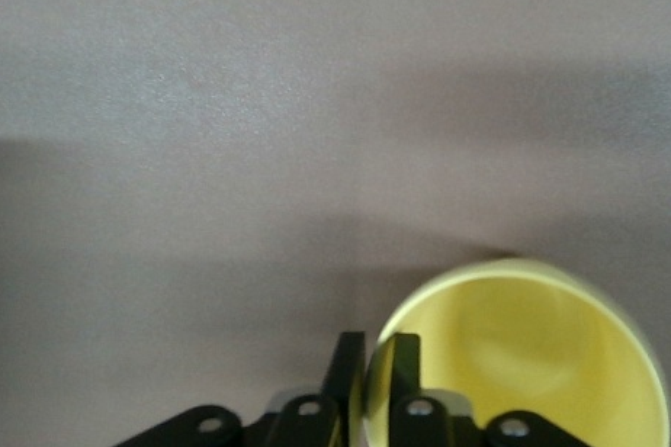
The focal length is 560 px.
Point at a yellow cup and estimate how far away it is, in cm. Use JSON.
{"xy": [520, 335], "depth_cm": 21.7}
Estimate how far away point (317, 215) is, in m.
0.22
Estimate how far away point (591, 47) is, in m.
0.21
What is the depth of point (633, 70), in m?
0.21
